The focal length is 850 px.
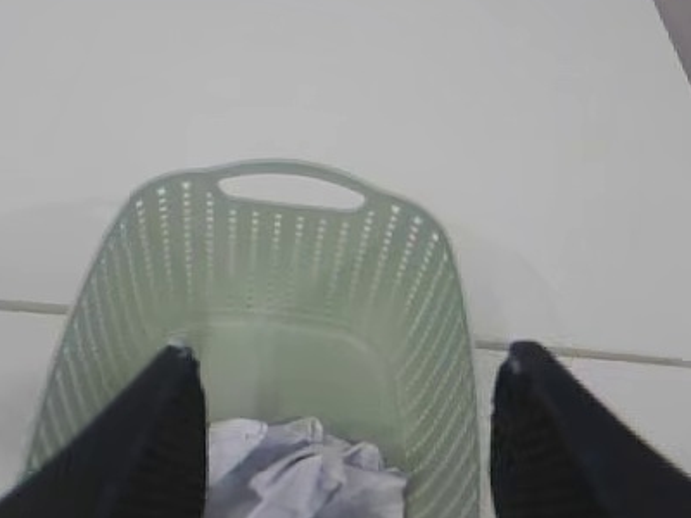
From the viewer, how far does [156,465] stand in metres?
0.09

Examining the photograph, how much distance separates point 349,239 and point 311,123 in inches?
6.56

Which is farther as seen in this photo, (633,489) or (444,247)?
(444,247)

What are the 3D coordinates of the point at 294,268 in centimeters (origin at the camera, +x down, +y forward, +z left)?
(0.5, 42.2, 2.5)

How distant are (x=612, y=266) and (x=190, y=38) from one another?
1.074ft

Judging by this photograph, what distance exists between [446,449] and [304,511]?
0.231 feet

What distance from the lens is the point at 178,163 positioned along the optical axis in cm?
51.3

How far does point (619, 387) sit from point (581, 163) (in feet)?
0.56

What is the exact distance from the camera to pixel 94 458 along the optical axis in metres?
0.09

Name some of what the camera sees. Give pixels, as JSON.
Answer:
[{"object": "basket", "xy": [292, 197]}]

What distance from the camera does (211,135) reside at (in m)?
0.53

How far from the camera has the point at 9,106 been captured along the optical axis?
1.737 ft

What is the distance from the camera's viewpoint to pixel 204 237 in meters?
0.41

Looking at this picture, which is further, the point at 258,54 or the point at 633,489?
the point at 258,54

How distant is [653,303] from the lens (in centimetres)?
48.2

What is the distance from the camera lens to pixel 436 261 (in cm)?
38.2

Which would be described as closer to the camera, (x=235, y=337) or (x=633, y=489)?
(x=633, y=489)

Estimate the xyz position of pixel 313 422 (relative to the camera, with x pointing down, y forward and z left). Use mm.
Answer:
(70, 370, 14)
